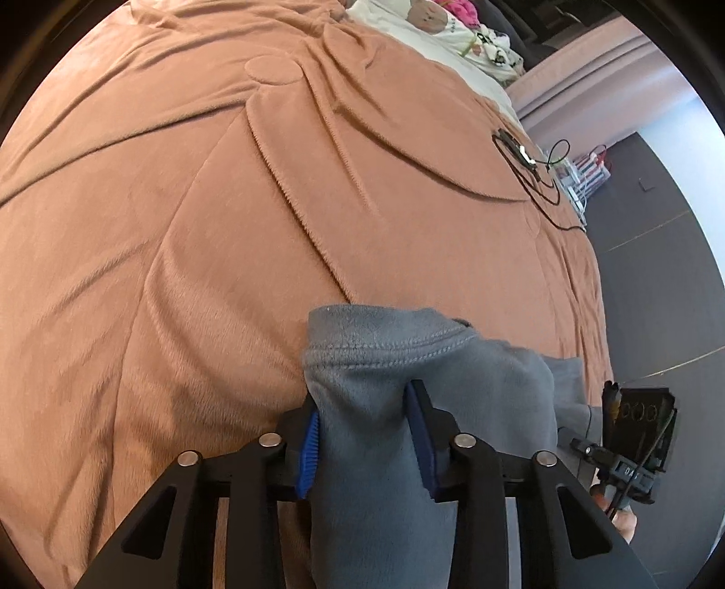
Report the depth value at the point at (x=301, y=319). No need to be exact. Don't use digits. five inches
quick check: the point at (x=128, y=369) or the point at (x=295, y=208) closer to cam? the point at (x=128, y=369)
The point at (x=420, y=374) and the point at (x=549, y=149): which of them is farther from the lens? the point at (x=549, y=149)
Distance of the point at (x=134, y=210) from the lens? No need to be exact. Don't use digits. four inches
